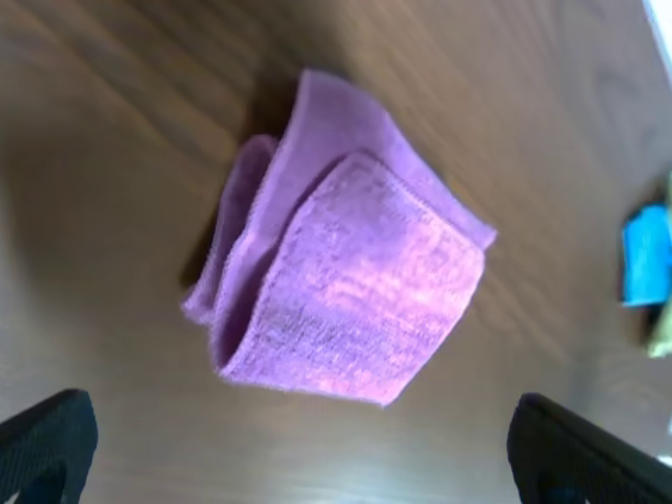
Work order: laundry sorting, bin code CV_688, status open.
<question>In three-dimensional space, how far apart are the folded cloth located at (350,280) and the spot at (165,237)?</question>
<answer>approximately 81 millimeters</answer>
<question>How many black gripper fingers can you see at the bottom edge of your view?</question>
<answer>There are two black gripper fingers.</answer>
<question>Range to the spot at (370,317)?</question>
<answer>approximately 208 millimeters</answer>
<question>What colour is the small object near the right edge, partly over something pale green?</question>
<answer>Bright blue</answer>
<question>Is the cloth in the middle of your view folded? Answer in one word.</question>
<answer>Yes</answer>
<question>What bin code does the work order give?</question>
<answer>The work order gives bin code CV_688.</answer>
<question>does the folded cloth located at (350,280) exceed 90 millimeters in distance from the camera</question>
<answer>yes</answer>
